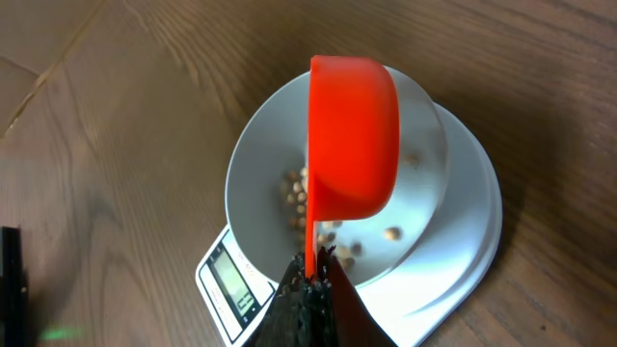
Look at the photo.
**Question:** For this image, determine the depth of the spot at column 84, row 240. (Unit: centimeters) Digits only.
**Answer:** 40.0

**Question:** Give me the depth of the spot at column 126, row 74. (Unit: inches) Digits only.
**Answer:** 19.7

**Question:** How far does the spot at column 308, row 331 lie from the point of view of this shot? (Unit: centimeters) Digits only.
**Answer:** 6.1

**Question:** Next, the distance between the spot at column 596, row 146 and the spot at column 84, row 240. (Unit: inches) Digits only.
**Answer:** 20.2

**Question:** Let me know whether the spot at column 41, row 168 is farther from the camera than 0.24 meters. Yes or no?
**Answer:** yes

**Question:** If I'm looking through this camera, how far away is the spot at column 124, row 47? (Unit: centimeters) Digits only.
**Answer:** 54.0

